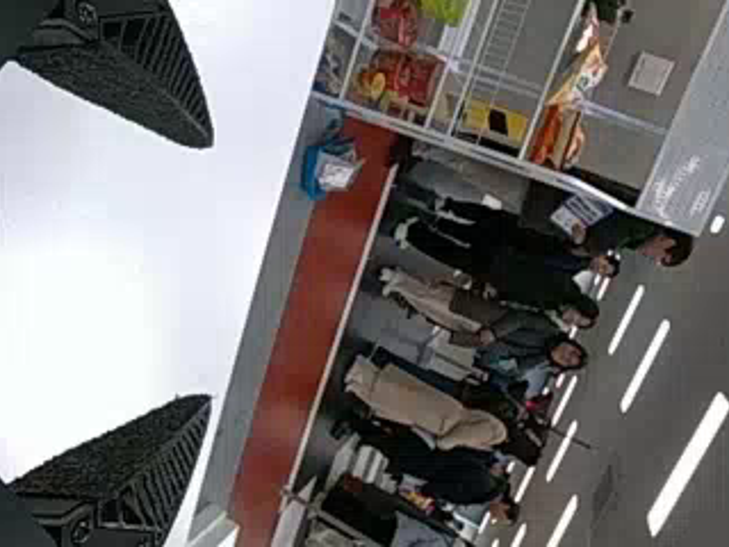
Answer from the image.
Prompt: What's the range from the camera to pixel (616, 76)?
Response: approx. 178.6 cm

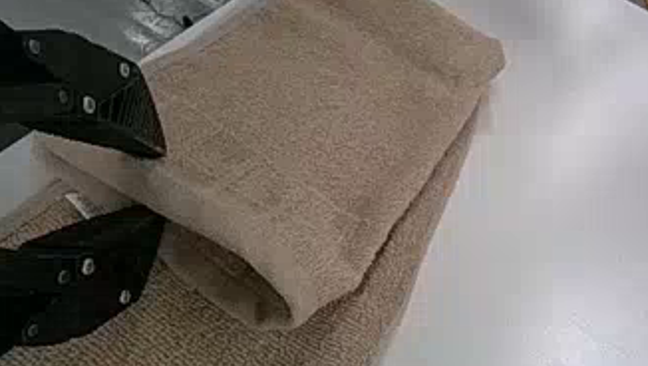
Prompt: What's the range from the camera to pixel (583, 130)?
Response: approx. 37.1 cm

